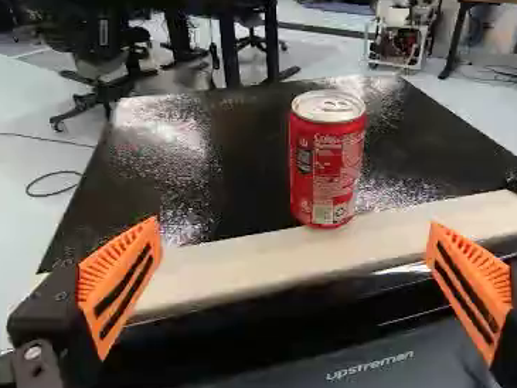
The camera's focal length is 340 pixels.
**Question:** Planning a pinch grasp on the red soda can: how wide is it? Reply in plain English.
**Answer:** It measures about 0.054 m.

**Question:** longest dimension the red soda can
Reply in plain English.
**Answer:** It measures roughly 0.110 m.

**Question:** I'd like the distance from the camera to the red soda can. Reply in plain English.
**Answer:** That's 0.229 m.

